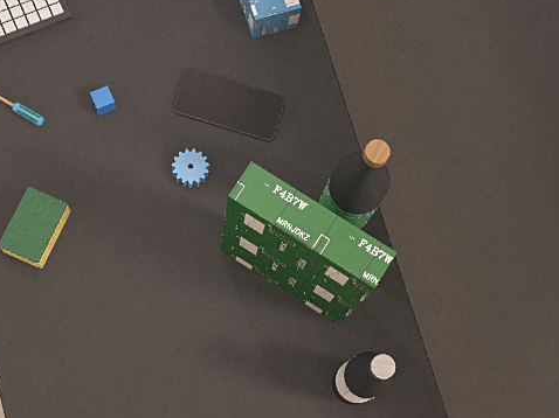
### How far does the bottle at x=358, y=183 lie from the point of view of this shot?
a: 1.25 meters
b: 2.67 meters
a

### Tell me the distance from the viewpoint to the sponge at x=34, y=227.
a: 6.90 meters
b: 4.04 meters
c: 1.39 meters
d: 2.37 meters
c

### Which object lies further away from the lens, point x=379, y=274 or the block at x=103, y=100?
a: point x=379, y=274
b: the block at x=103, y=100
b

